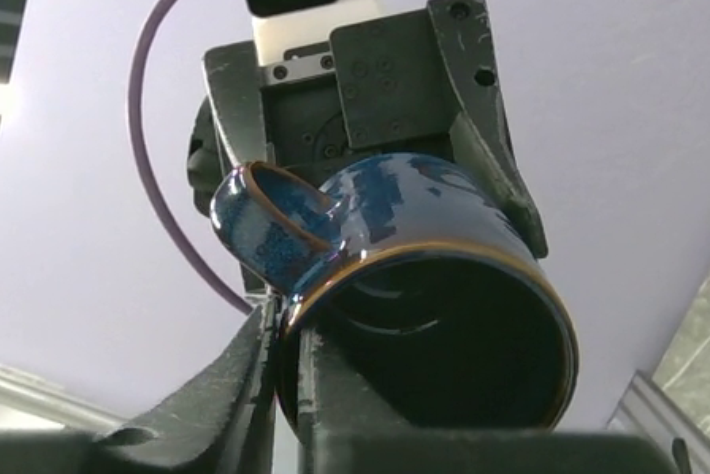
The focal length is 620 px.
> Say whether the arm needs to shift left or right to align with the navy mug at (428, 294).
Going by the photo, right.
